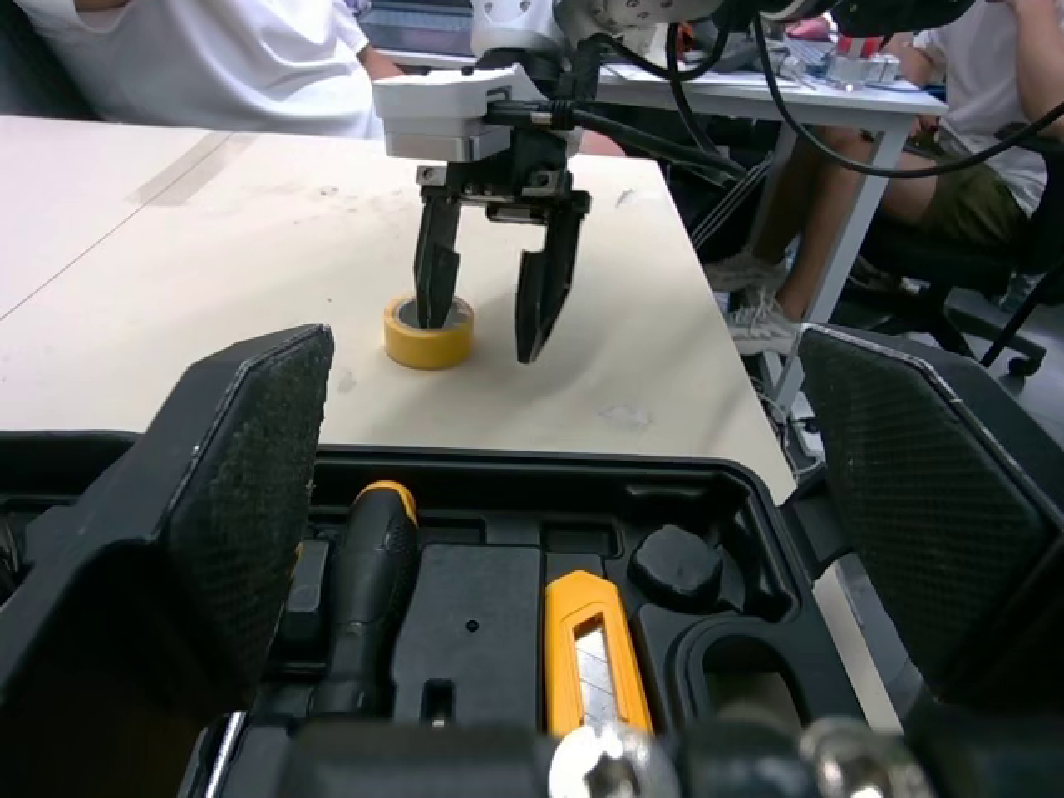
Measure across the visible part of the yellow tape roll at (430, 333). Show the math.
True span ≈ 4.5 cm
Edge pixels: (384, 333), (471, 333)
Span in pixels = 471 - 384 = 87 px
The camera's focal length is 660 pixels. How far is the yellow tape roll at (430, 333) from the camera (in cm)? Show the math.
Distance from the camera = focal length · true span / span in pixels = 660 · 4.5 / 87 = 34.1 cm
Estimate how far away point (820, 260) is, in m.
1.290
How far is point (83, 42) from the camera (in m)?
0.770
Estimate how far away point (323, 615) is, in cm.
18.7
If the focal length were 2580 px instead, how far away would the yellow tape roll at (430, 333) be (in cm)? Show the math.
Distance from the camera = focal length · true span / span in pixels = 2580 · 4.5 / 87 = 133.4 cm
